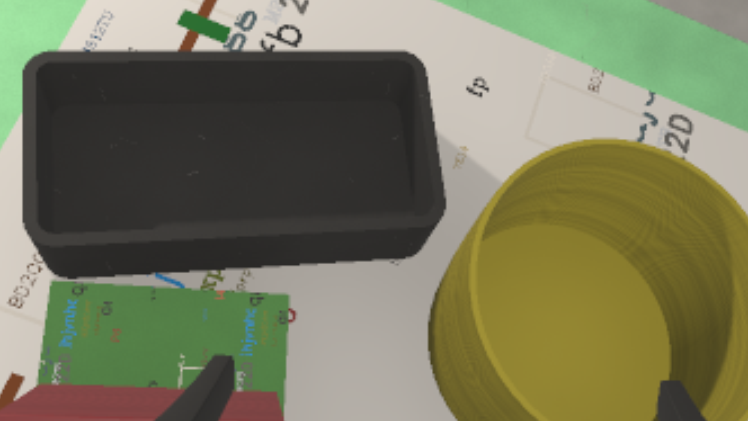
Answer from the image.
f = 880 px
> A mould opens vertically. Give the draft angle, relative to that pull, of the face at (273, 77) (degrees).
0
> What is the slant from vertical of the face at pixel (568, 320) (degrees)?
90
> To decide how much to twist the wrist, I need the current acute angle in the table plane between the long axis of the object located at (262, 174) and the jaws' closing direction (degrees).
11
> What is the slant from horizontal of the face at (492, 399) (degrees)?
89
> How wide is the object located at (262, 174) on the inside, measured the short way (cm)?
5.7
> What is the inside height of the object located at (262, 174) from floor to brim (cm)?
2.8
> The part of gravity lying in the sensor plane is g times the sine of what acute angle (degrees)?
24
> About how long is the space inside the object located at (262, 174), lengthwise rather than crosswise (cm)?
12.0
